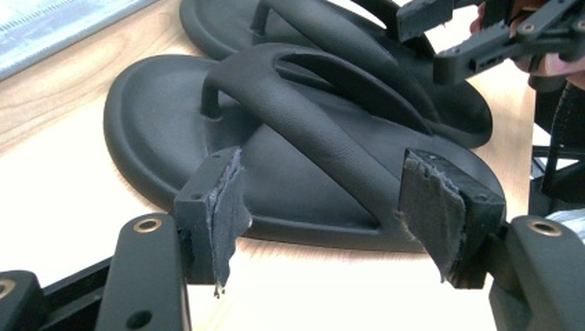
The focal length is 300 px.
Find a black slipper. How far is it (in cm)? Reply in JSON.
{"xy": [323, 204], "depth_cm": 17.7}
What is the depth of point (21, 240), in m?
0.139
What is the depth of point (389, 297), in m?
0.190
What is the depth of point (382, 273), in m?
0.195
